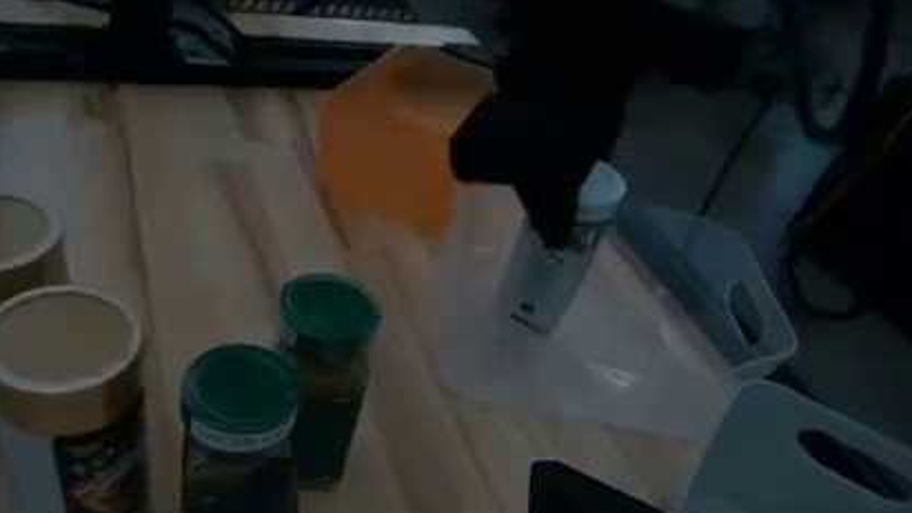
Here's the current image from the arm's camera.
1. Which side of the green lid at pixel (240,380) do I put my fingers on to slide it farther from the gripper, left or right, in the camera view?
Right.
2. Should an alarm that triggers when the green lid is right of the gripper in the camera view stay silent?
Yes.
